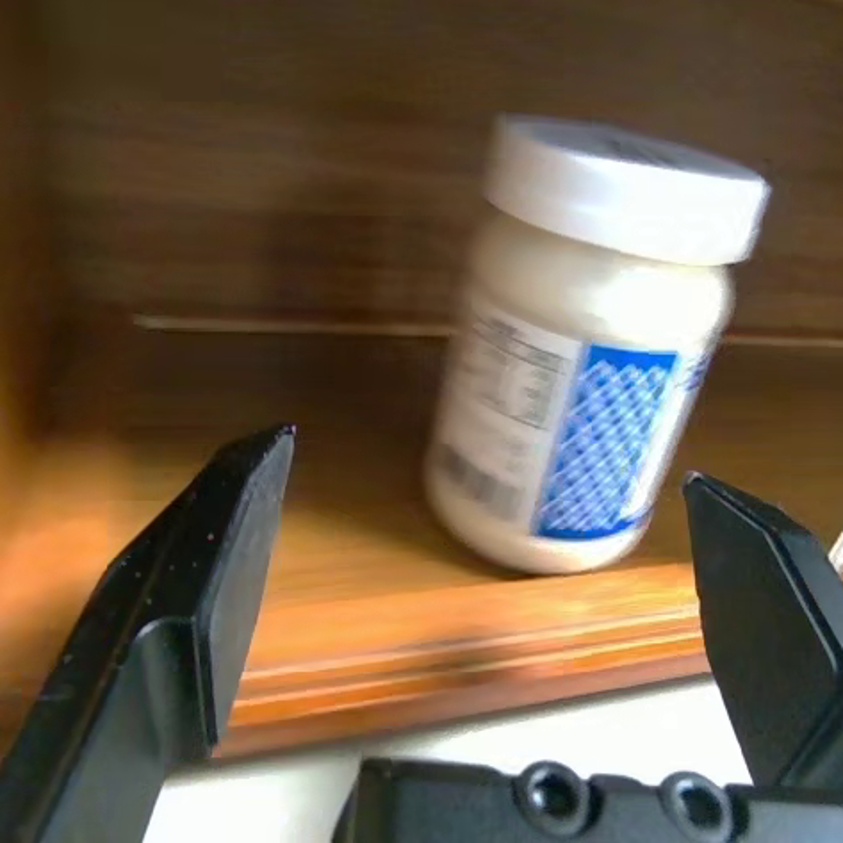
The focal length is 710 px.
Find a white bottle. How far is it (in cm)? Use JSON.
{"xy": [597, 294], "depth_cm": 14.0}
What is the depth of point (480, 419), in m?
0.16
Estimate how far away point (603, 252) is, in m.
0.14
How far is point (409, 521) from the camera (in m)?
0.18
